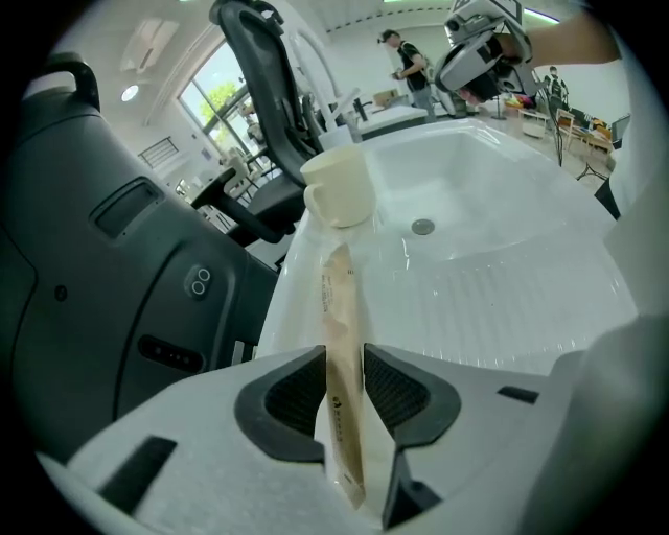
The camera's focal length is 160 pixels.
the point at (295, 148) depth estimate ... 39.4 cm
the point at (272, 333) camera range ... 14.2 cm
sensor-to-point at (260, 209) distance ... 48.8 cm
sensor-to-point at (211, 327) distance ... 19.6 cm
further back: the point at (269, 152) or the point at (262, 226) ... The point at (262, 226)
Euclidean distance the point at (262, 226) to the point at (295, 148) ... 26.3 cm
